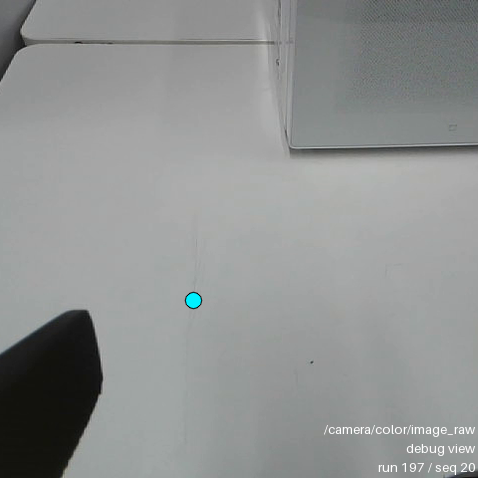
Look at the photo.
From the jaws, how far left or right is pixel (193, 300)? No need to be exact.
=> Left 3 inches.
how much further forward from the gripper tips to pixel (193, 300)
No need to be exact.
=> ~10 inches.
